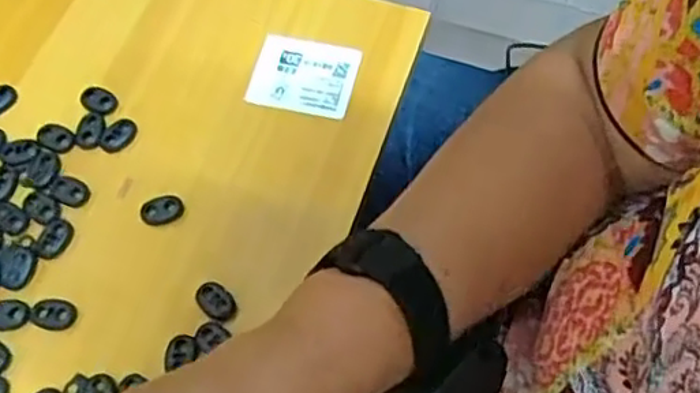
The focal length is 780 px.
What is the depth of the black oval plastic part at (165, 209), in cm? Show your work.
Edge pixels: (139, 212), (184, 212)
Physical span: about 2.4 cm
Apparent span = 184 - 139 = 45 px
Distance from the camera = focal length * physical span / apparent span = 780 * 2.4 / 45 = 41.6 cm
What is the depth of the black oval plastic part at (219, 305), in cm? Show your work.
Edge pixels: (196, 302), (236, 302)
Physical span: about 2.0 cm
Apparent span = 236 - 196 = 40 px
Distance from the camera = focal length * physical span / apparent span = 780 * 2.0 / 40 = 39.0 cm
